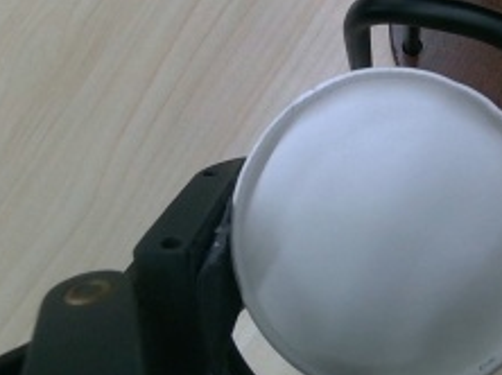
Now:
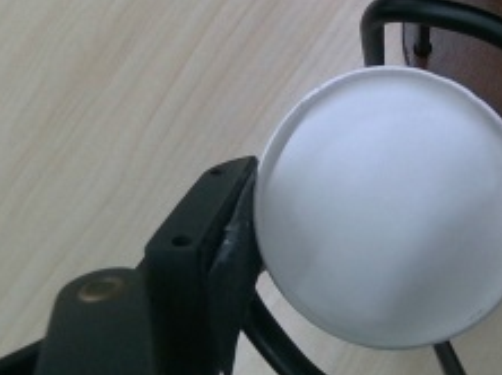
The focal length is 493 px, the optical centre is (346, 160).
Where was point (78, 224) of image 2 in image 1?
[48, 246]
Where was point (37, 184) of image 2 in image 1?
[3, 204]
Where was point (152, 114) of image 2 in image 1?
[124, 125]
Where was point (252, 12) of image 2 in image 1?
[227, 12]
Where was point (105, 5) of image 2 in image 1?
[69, 9]
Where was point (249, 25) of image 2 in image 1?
[226, 27]
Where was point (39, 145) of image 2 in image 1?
[3, 163]
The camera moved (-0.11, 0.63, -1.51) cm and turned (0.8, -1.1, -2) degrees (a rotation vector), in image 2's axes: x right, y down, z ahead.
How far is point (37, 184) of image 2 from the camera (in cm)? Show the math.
Match in image 1: (3, 204)
Lens distortion: small
Corrected for the turn = (3, 204) rotated by (-0.8, 1.1, 2) degrees = (15, 199)
Shift in x = 15 − 37 = -22 px
Pixels from centre = 15 − 346 = -331 px
Depth = (focal length × move right − pixels from centre × move ahead) / shift = (493 × (-0.11) − (-331) × (-1.51)) / (-22) = (-54.23 − 499.81) / (-22) = -554.04 / (-22) = 25.2 cm
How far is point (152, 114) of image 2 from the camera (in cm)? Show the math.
Match in image 1: (124, 125)
Lens distortion: small
Corrected for the turn = (124, 125) rotated by (-0.8, 1.1, 2) degrees = (137, 125)
Shift in x = 137 − 152 = -15 px
Pixels from centre = 137 − 346 = -209 px
Depth = (focal length × move right − pixels from centre × move ahead) / shift = (493 × (-0.11) − (-209) × (-1.51)) / (-15) = (-54.23 − 315.59) / (-15) = -369.82 / (-15) = 24.7 cm
